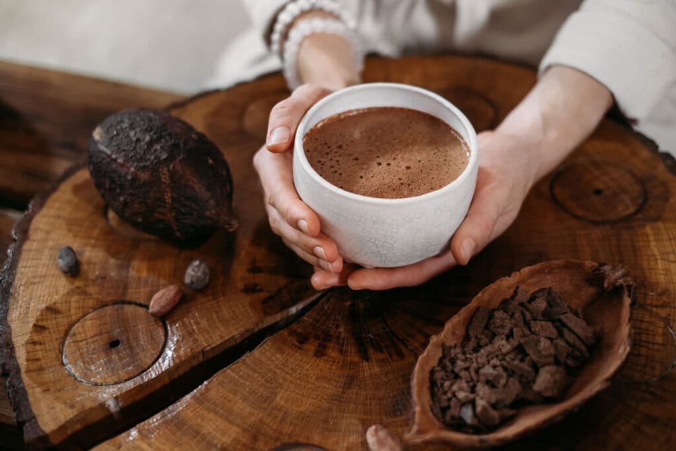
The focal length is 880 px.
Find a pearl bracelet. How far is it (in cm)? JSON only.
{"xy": [306, 32], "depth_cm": 66.7}
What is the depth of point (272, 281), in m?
0.54
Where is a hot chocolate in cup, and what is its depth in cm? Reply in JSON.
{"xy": [387, 216], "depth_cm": 46.1}
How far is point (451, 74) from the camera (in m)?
0.68
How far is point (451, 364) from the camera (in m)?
0.46
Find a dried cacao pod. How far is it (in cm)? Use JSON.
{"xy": [162, 175], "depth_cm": 53.1}
